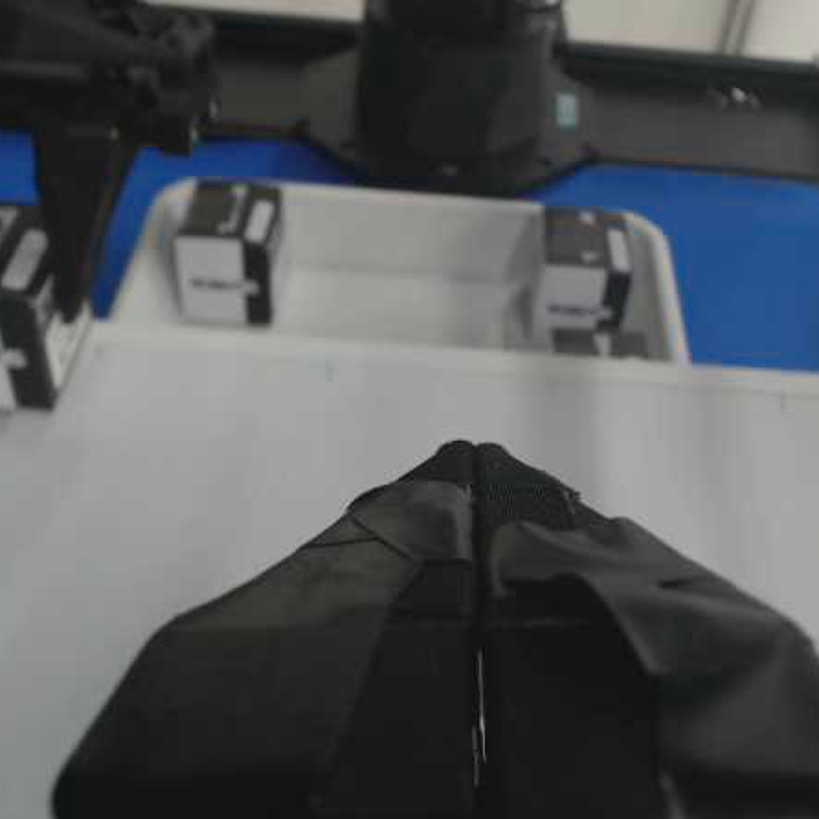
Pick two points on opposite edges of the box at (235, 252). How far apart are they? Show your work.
Actual size ≈ 5.3 cm
Opposite edges: (174, 250), (281, 255)
Size in pixels = √((281 − 174)² + (255 − 250)²) = 107 px
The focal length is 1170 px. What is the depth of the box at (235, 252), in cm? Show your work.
Distance from the camera = focal length × actual size / size in pixels = 1170 × 5.3 / 107 = 58.0 cm
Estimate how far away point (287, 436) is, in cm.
46.7
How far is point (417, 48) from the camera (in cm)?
68.7
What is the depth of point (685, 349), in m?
0.595
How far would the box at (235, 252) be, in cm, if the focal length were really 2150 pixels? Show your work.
Distance from the camera = focal length × actual size / size in pixels = 2150 × 5.3 / 107 = 106.5 cm
